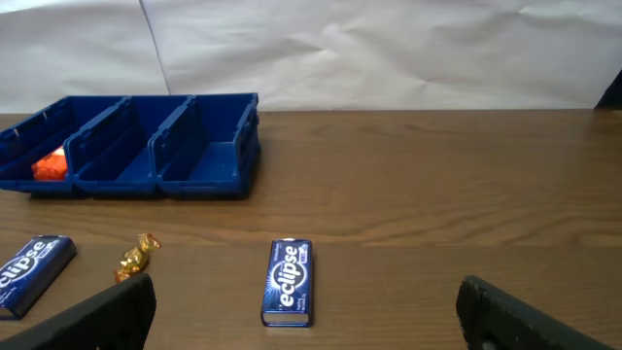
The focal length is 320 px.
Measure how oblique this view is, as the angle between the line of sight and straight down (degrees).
~55°.

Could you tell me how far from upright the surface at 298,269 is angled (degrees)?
~89°.

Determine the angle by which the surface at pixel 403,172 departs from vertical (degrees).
~90°.

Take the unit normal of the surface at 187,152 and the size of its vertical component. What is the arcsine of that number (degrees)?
~5°.

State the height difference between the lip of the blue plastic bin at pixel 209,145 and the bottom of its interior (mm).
~78 millimeters.

